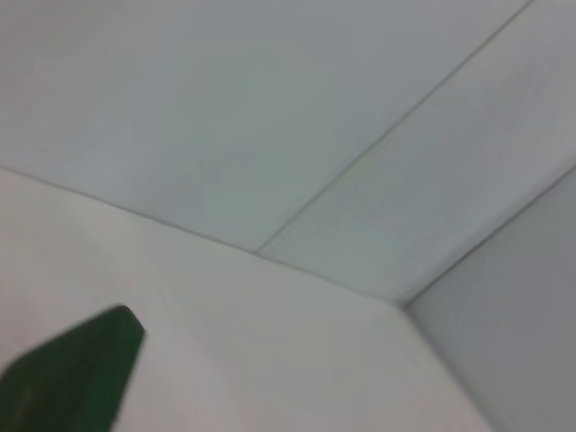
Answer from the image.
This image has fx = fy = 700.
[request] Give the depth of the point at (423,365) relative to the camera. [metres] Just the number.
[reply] 0.849
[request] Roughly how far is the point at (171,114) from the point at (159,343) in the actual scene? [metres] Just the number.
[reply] 0.153
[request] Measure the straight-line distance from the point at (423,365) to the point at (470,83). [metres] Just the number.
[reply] 0.366
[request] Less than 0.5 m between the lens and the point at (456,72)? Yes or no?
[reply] no
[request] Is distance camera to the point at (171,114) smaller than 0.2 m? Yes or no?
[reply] no
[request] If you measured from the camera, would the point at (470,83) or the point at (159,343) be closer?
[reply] point at (159,343)
